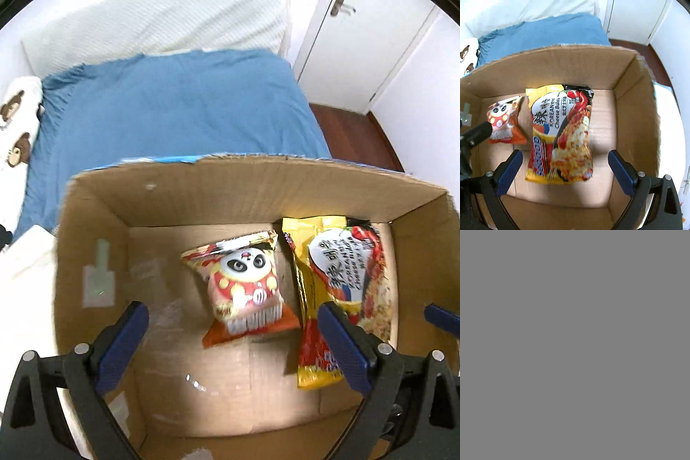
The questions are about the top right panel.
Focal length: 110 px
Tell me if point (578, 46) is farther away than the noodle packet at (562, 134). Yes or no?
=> No.
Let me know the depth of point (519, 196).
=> 18.0 centimeters.
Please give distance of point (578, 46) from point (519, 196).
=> 30.9 centimeters.
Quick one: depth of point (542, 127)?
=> 17.6 centimeters.
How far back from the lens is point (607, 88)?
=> 20.5 centimeters.
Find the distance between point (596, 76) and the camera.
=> 16.4 centimeters.
